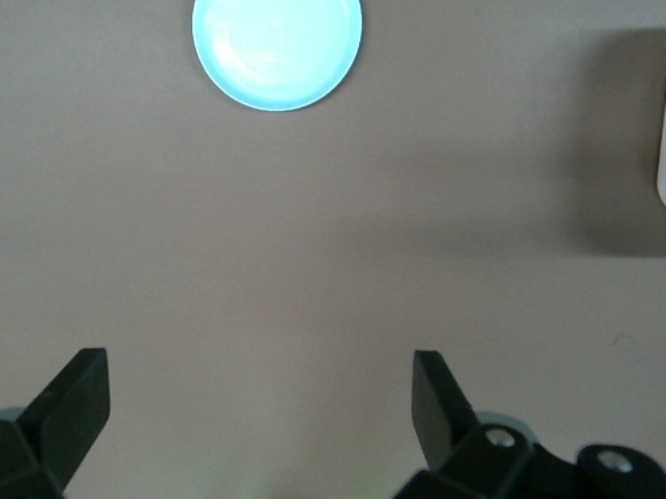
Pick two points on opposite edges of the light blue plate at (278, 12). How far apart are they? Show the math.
True span ≈ 18.5 cm
Opposite edges: (192, 23), (361, 23)
Span in the image = 361 − 192 = 169 px
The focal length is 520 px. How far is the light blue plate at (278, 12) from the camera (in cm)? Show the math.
Distance = focal length × true span / span in the image = 520 × 18.5 / 169 = 56.9 cm
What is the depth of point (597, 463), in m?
0.096
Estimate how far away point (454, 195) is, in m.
0.602
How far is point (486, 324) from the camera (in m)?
0.626
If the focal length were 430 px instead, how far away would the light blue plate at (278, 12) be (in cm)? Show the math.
Distance = focal length × true span / span in the image = 430 × 18.5 / 169 = 47.1 cm
